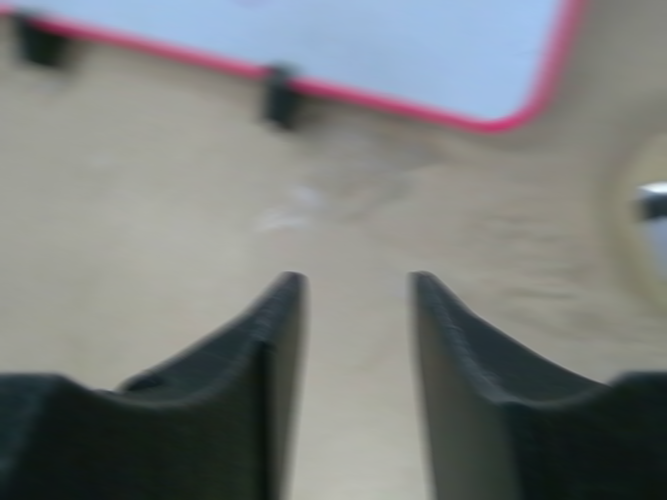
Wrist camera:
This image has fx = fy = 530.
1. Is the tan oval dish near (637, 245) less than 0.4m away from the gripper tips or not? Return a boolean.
true
